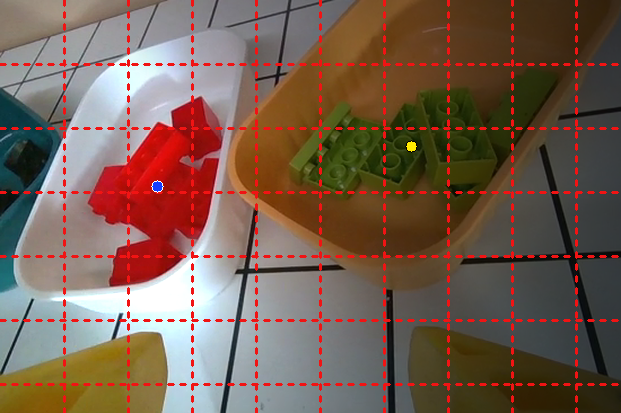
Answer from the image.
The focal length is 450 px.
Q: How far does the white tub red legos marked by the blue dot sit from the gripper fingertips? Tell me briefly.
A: Around 27.2 centimeters, I'd say.
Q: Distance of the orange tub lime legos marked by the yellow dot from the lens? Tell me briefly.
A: Roughly 29.0 centimeters from the viewpoint.
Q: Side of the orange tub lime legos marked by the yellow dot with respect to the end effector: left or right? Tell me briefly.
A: Right, as far as I can tell.
